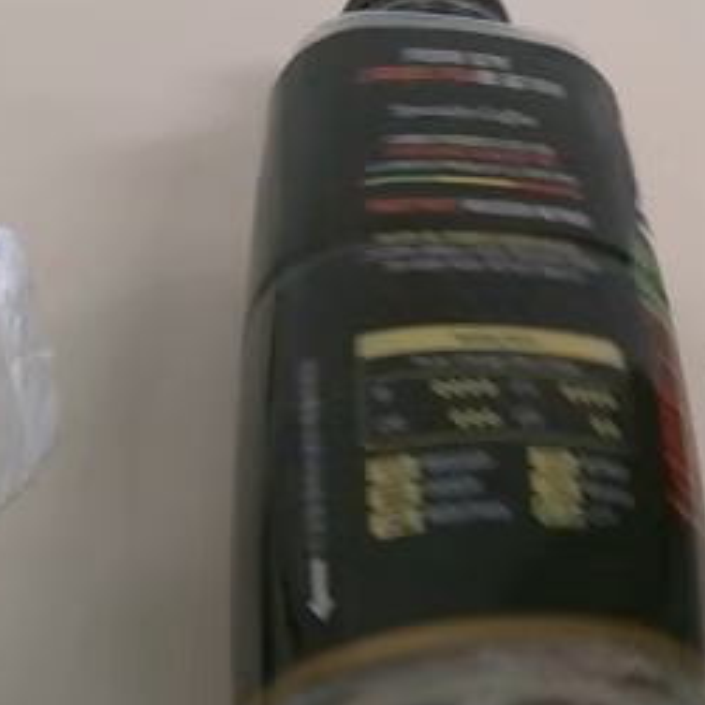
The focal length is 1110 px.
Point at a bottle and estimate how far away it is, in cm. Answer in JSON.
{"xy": [476, 619], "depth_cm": 10.9}
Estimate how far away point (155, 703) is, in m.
0.164
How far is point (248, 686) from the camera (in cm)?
11.8
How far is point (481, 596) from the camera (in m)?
0.110
